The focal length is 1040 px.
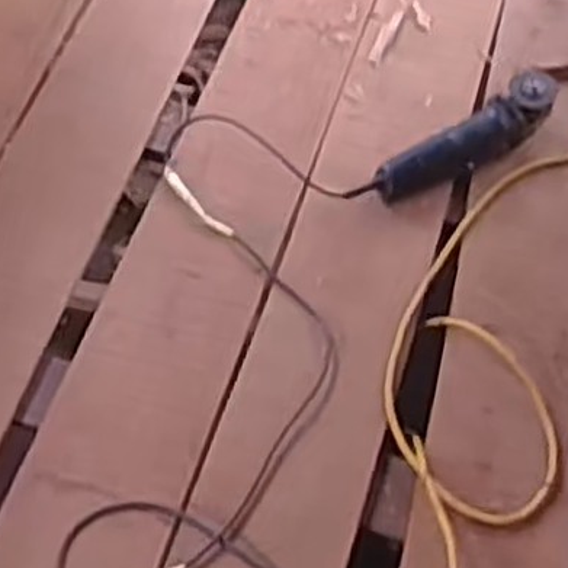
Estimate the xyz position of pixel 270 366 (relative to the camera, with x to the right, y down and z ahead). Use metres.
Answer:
(-0.015, 0.098, 1.295)

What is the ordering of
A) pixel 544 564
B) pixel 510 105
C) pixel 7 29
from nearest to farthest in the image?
pixel 544 564 → pixel 510 105 → pixel 7 29

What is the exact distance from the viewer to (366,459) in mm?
1233

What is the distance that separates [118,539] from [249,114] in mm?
598

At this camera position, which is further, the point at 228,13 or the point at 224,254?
the point at 228,13

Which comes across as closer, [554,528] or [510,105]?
[554,528]

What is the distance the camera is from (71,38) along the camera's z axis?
1.55 m

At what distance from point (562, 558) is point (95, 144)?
0.81 metres

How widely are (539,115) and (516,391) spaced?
15.10 inches

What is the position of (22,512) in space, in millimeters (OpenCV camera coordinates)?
(-291, 251, 1235)

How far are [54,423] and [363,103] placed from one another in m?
0.60

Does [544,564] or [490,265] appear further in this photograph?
[490,265]

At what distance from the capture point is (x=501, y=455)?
1.23 m

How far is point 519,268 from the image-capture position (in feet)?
4.44

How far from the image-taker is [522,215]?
1378 millimetres

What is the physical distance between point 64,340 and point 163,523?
0.886ft

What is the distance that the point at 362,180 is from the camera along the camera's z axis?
4.603 feet

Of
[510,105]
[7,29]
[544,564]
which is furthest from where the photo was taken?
[7,29]

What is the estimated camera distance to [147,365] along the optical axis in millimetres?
1300

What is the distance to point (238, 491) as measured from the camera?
1.23 m

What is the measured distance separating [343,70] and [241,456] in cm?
58.6

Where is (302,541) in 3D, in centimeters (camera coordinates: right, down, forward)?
(2.3, 28.0, 119.8)

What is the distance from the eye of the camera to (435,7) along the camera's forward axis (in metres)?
1.54
